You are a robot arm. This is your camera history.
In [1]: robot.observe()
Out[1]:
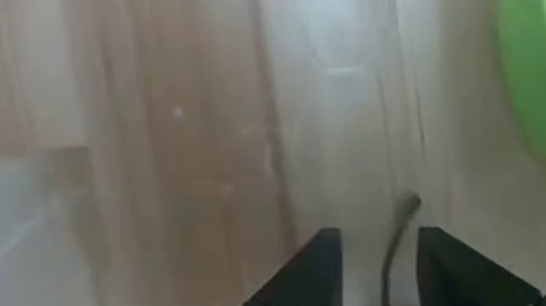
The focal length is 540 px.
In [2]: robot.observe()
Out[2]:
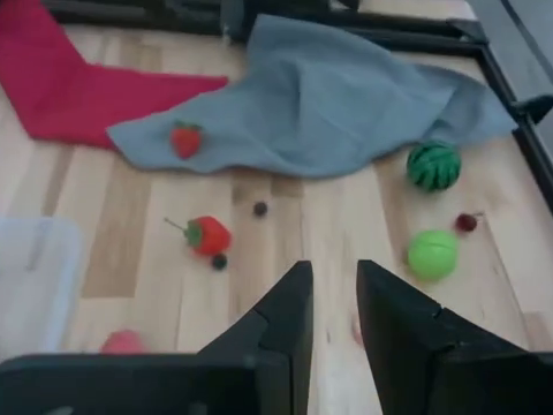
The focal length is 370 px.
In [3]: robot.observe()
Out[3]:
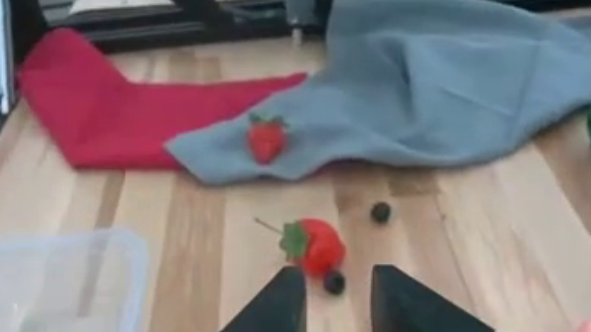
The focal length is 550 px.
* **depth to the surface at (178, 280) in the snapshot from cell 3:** 0.382 meters.
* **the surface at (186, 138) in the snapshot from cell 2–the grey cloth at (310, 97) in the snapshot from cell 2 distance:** 0.164 meters.
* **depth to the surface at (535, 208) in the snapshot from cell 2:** 0.457 meters.
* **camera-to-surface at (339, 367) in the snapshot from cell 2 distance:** 0.336 meters.
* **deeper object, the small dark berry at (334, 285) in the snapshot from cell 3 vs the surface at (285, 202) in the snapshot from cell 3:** The surface at (285, 202) in the snapshot from cell 3.
